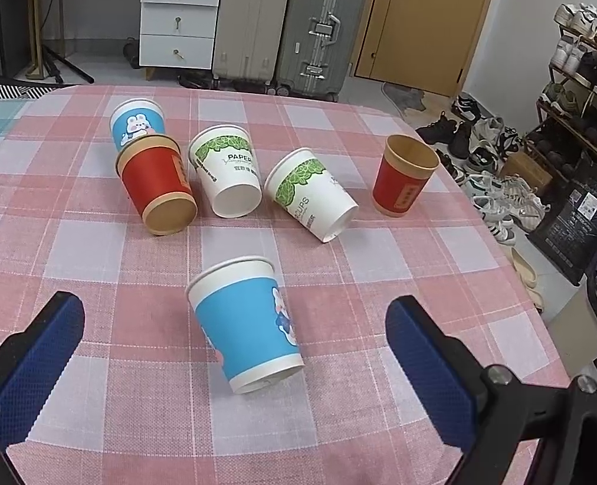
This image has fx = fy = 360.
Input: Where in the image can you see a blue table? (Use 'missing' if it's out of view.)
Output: missing
Input: How far does the camera sit from point x=380, y=82?
Output: 226.3cm.
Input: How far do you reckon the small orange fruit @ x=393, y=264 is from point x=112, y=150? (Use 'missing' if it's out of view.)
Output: missing
Input: What distance is point x=62, y=420 from the camera at?
Output: 20.2cm.
Input: Where in the image do you see the table, and how far from the camera (in centimetres)? (Use 'missing' if it's out of view.)
Output: x=138, y=469, 19.9cm
